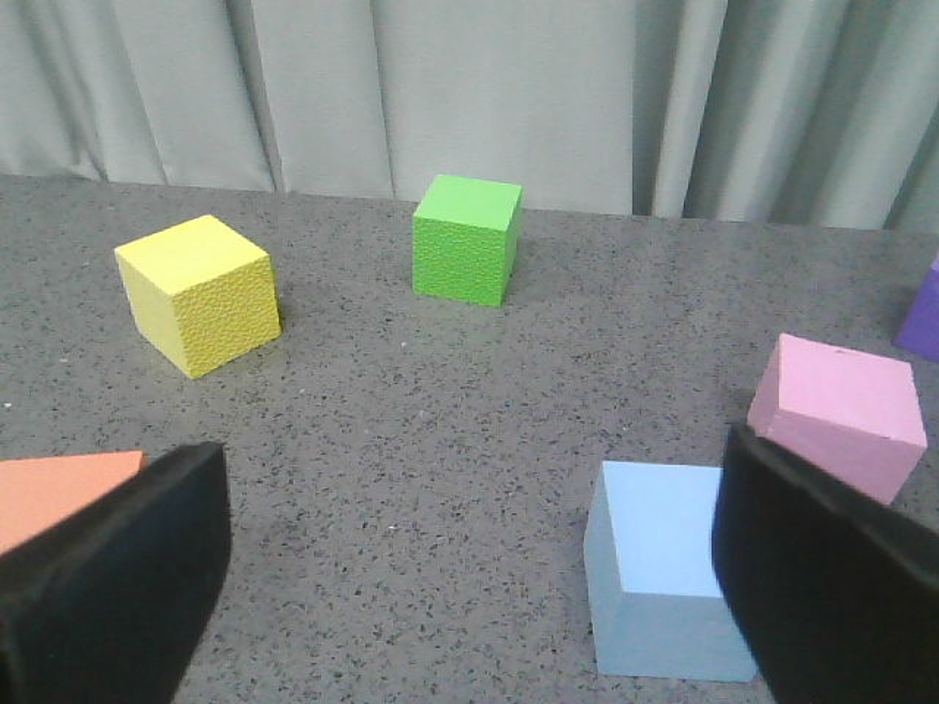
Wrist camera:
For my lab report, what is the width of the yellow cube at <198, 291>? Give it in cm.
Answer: 8.9cm
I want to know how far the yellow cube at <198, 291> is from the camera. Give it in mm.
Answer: 387mm
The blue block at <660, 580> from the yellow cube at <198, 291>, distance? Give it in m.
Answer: 0.272m
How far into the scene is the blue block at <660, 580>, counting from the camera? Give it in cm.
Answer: 25.9cm
